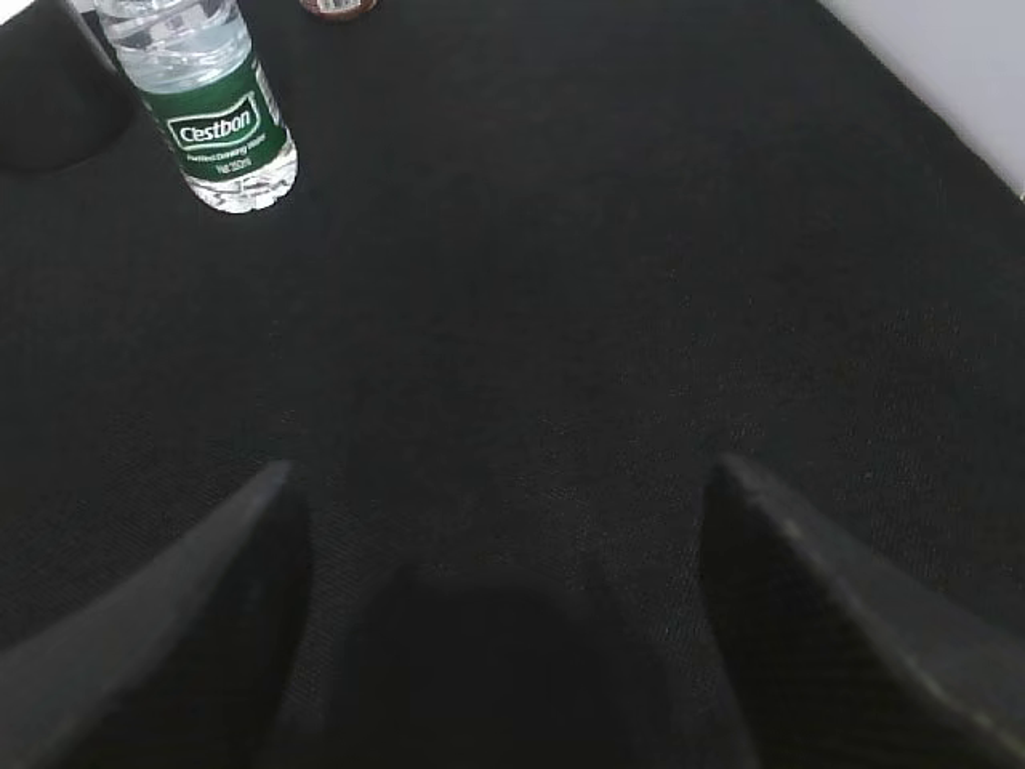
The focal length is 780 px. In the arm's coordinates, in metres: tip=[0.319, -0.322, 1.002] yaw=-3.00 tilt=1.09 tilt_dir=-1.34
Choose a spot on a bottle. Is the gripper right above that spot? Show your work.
Bottle: at (186, 55)
Where the gripper would land: (592, 750)
Gap right in the image ≈ -0.144 m
Gap up in the image ≈ 0.258 m
Image right, in the arm's axes = (cos(yaw), sin(yaw)) = (cos(-3.00), sin(-3.00)) = (-0.990, -0.141)
Image up, in the arm's axes = (-sin(yaw), cos(yaw)) = (0.141, -0.990)
Move = gap right · image right + gap up · image up = -0.144 · (-0.990, -0.141) + 0.258 · (0.141, -0.990) = (0.179, -0.235) m
Goal = tip + move = (0.319, -0.322) + (0.179, -0.235) = (0.498, -0.557) m
Distance to move = √(0.179² + (-0.235)²) = 0.295 m
Lined up (within 0.02 m)? 0.295 ≥ 0.02, so no
